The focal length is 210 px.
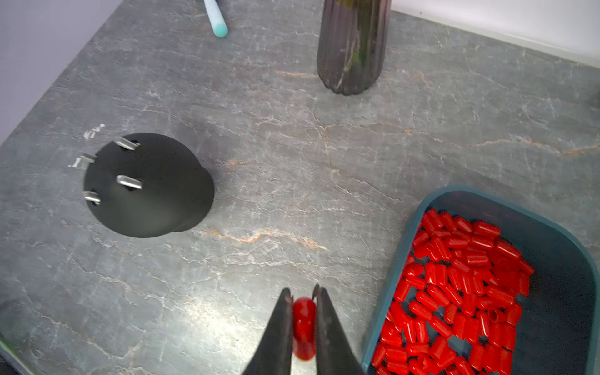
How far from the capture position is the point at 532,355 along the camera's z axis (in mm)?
211

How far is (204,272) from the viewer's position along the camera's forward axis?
28.6cm

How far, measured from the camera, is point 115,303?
0.286 metres

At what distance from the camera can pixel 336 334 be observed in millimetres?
70

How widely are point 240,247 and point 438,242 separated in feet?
0.823

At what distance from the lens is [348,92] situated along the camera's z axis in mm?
324

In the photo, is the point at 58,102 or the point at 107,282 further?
the point at 58,102

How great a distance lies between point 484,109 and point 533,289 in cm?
22.5

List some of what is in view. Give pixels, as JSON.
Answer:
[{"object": "dark blue tray", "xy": [558, 253]}]

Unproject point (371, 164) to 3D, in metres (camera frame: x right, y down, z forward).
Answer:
(0.101, -0.025, 0.304)

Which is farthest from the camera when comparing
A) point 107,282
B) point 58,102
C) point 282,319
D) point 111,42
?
point 111,42

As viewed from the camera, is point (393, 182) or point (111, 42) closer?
point (393, 182)

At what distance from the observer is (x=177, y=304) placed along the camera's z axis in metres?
0.278

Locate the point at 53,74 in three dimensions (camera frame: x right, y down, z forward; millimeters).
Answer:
(-512, -208, 434)

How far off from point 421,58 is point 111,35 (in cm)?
59.5

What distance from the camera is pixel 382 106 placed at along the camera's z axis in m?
0.327

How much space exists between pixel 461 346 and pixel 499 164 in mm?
220

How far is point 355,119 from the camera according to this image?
0.325 m
